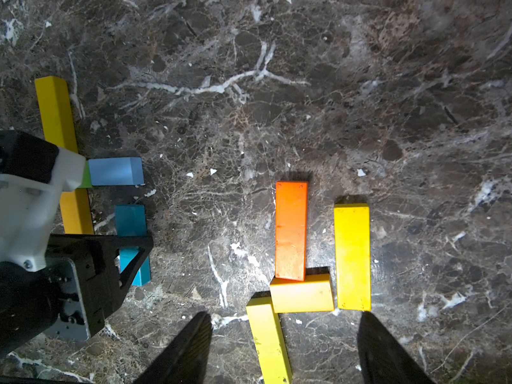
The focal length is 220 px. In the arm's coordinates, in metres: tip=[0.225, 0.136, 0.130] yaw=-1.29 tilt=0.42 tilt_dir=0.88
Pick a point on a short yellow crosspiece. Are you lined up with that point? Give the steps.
Short yellow crosspiece: pixel (300, 293)
Where the gripper would land: (314, 235)
Gap right in the image ≈ -0.011 m
Gap up in the image ≈ -0.051 m
Image right, in the arm's axes = (cos(yaw), sin(yaw)) = (cos(-1.29), sin(-1.29)) = (0.277, -0.961)
Image up, in the arm's axes = (-sin(yaw), cos(yaw)) = (0.961, 0.277)
Move = gap right · image right + gap up · image up = -0.011 · (0.277, -0.961) + (-0.051) · (0.961, 0.277) = (-0.052, -0.004) m
Target = tip + move = (0.225, 0.136) + (-0.052, -0.004) = (0.173, 0.132) m
Length of the move = √((-0.052)² + (-0.004)²) = 0.052 m
Lined up (within 0.02 m)? 0.052 ≥ 0.02, so no
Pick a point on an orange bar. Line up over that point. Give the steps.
Orange bar: pixel (291, 229)
Where the gripper would land: (314, 235)
Gap right in the image ≈ -0.021 m
Gap up in the image ≈ 0.008 m
Image right, in the arm's axes = (cos(yaw), sin(yaw)) = (cos(-1.29), sin(-1.29)) = (0.277, -0.961)
Image up, in the arm's axes = (-sin(yaw), cos(yaw)) = (0.961, 0.277)
Move = gap right · image right + gap up · image up = -0.021 · (0.277, -0.961) + 0.008 · (0.961, 0.277) = (0.002, 0.022) m
Target = tip + move = (0.225, 0.136) + (0.002, 0.022) = (0.227, 0.158) m
Length of the move = √(0.002² + 0.022²) = 0.022 m
Lined up to begin with (within 0.02 m)? 0.022 ≥ 0.02, so no
